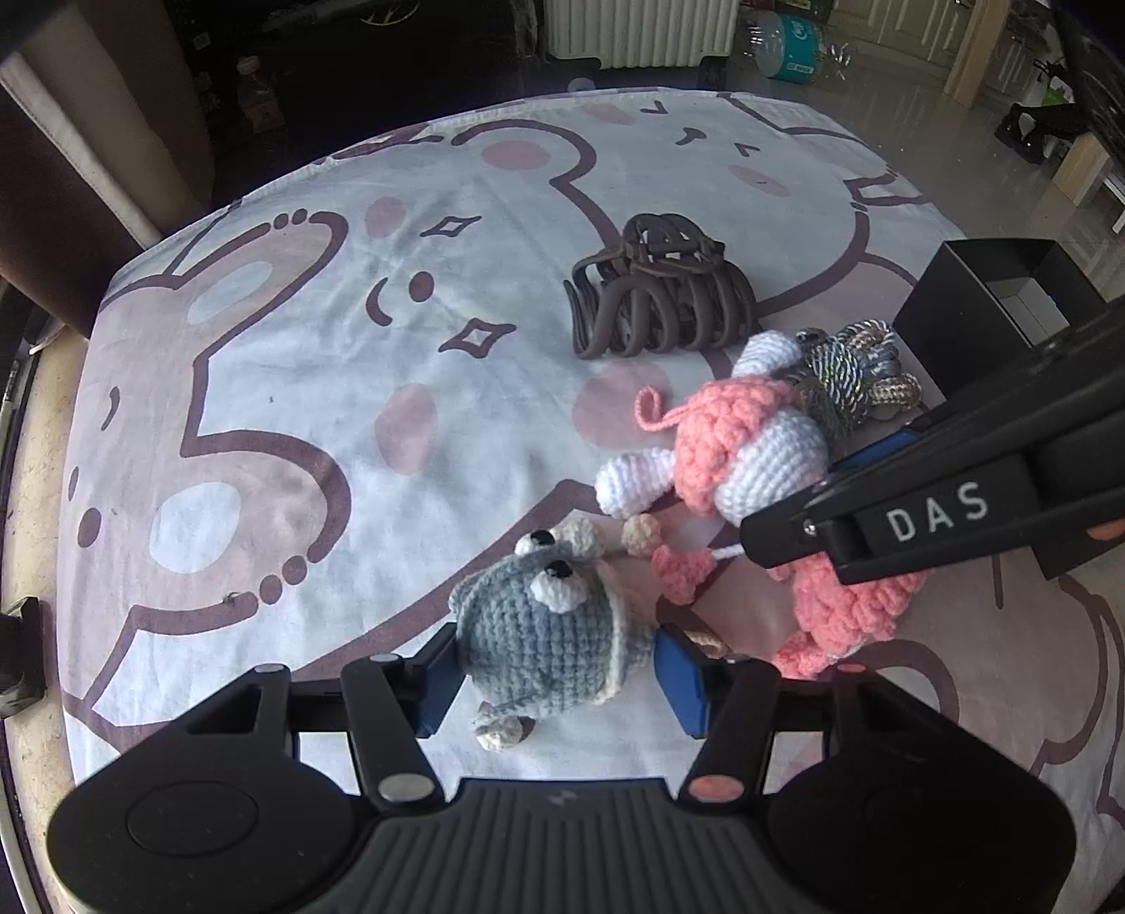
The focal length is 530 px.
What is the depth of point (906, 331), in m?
0.238
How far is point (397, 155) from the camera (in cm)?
30.7
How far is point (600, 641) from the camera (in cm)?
13.6
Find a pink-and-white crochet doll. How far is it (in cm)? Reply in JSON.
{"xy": [747, 448], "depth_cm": 15.9}
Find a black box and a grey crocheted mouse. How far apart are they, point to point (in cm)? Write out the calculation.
Black box: at (986, 299), depth ≈ 17.6 cm
Grey crocheted mouse: at (553, 636), depth ≈ 13.4 cm
Gap in the image plane ≈ 24.9 cm
Depth gap = 17.6 − 13.4 = 4.2 cm
Total distance = √(gap in the image plane² + depth gap²) = √(24.9² + 4.2²) = 25.3 cm
